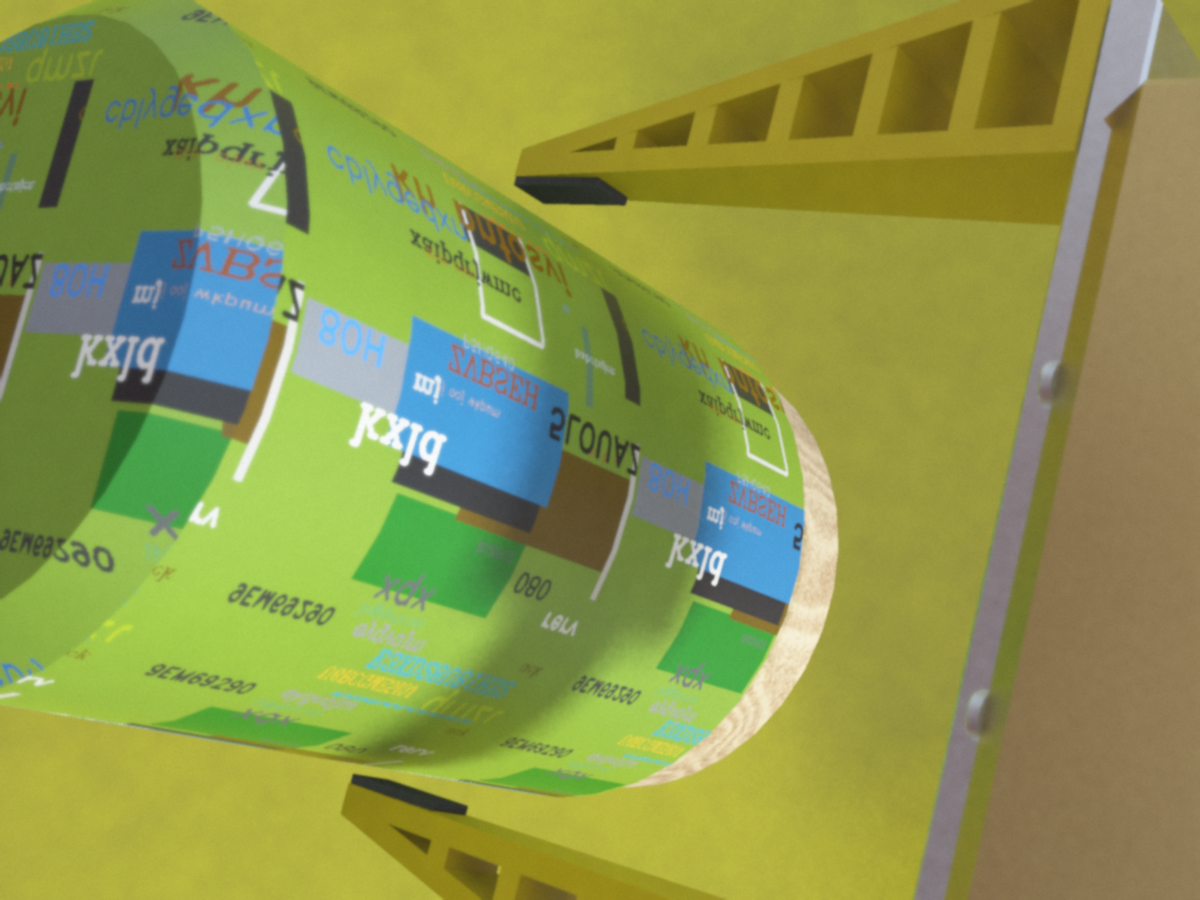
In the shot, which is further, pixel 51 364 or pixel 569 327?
pixel 569 327

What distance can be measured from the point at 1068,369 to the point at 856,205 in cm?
5.6

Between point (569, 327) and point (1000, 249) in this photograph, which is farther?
point (1000, 249)

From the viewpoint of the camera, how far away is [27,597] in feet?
0.547

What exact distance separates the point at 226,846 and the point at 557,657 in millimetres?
1207

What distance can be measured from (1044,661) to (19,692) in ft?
0.353

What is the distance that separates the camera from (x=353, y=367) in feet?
0.568

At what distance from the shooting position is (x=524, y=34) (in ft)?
5.208

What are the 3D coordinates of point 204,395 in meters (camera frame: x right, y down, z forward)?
(-0.040, -0.005, 0.162)

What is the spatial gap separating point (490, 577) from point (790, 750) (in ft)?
3.994

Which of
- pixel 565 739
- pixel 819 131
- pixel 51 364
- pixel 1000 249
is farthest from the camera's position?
pixel 1000 249

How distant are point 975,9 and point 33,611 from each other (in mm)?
124

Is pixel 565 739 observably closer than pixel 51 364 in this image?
No

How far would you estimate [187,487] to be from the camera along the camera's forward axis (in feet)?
0.534

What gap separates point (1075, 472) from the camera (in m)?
0.155

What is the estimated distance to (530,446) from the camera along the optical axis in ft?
0.647

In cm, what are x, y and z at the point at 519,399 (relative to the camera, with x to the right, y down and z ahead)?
(-1.0, -0.6, 19.6)

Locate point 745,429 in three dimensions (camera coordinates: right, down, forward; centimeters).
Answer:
(2.2, -0.3, 24.2)

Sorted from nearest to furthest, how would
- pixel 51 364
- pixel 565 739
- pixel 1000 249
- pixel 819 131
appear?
pixel 51 364, pixel 819 131, pixel 565 739, pixel 1000 249

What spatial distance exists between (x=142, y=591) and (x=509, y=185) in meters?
1.397

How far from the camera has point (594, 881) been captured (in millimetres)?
189

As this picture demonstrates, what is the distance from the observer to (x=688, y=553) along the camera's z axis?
22.6 cm

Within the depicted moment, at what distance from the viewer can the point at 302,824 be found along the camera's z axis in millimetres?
1350
